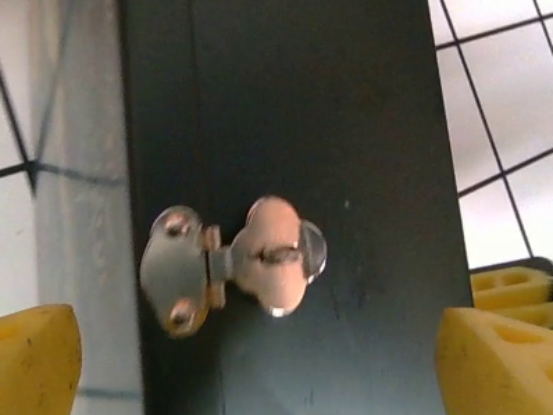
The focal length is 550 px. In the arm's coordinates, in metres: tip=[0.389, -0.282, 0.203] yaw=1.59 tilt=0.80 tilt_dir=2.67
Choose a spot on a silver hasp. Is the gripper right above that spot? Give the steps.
Silver hasp: pixel (232, 263)
Going straight down, the gripper lands at: (226, 325)
Error right in the picture ≈ 0.000 m
Error up in the picture ≈ 0.011 m
Picture right, in the arm's axes = (cos(yaw), sin(yaw)) = (cos(1.59), sin(1.59)) = (-0.019, 1.000)
Picture up, in the arm's axes = (-sin(yaw), cos(yaw)) = (-1.000, -0.019)
Move = error right × picture right + error up × picture up = 0.000 × (-0.019, 1.000) + 0.011 × (-1.000, -0.019) = (-0.011, 0.000) m
New position = tip + move = (0.389, -0.282) + (-0.011, 0.000) = (0.378, -0.282) m
Length of the move = √((-0.011)² + 0.000²) = 0.011 m
Lined up (within 0.02 m)? 0.011 < 0.02, so yes
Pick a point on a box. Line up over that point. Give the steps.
Box: pixel (281, 47)
Going straight down, the gripper lands at: (226, 325)
Error right in the picture ≈ 0.012 m
Error up in the picture ≈ 0.059 m
Picture right, in the arm's axes = (cos(yaw), sin(yaw)) = (cos(1.59), sin(1.59)) = (-0.019, 1.000)
Picture up, in the arm's axes = (-sin(yaw), cos(yaw)) = (-1.000, -0.019)
Move = error right × picture right + error up × picture up = 0.012 × (-0.019, 1.000) + 0.059 × (-1.000, -0.019) = (-0.059, 0.011) m
New position = tip + move = (0.389, -0.282) + (-0.059, 0.011) = (0.330, -0.271) m
Length of the move = √((-0.059)² + 0.011²) = 0.060 m
Already lined up (within 0.02 m)? 0.060 ≥ 0.02, so no
